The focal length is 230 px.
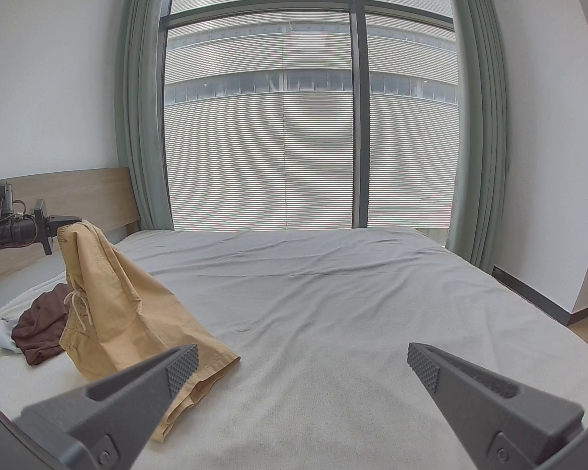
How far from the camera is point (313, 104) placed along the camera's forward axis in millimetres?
1401

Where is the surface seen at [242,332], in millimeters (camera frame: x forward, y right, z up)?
(531, -130, -243)

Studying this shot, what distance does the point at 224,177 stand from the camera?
5.028ft

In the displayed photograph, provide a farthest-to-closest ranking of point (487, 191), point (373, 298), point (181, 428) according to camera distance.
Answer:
point (487, 191), point (373, 298), point (181, 428)

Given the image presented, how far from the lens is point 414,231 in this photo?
1.35 metres

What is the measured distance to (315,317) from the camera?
0.58 metres

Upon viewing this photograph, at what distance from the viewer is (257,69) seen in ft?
4.38

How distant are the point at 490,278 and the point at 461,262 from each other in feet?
0.59

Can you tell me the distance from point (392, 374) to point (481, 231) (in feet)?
4.84

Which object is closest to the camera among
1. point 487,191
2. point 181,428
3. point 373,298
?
point 181,428

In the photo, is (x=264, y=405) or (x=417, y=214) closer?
(x=264, y=405)

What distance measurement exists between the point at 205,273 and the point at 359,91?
1373mm

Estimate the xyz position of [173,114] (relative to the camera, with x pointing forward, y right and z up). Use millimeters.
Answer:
(1423, -891, 876)

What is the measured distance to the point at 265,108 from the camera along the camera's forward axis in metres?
1.41

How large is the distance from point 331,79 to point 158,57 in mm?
1304

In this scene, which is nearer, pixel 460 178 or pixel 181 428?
pixel 181 428

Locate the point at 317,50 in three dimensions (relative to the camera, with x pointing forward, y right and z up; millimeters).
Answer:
(1292, 157, 1281)

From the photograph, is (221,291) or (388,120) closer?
(221,291)

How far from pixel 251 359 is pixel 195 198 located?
1391 millimetres

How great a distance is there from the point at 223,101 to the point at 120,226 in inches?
43.41

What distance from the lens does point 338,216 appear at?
1606 millimetres

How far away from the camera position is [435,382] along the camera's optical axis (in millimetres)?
68

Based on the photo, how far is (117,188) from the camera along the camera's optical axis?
1.28 meters
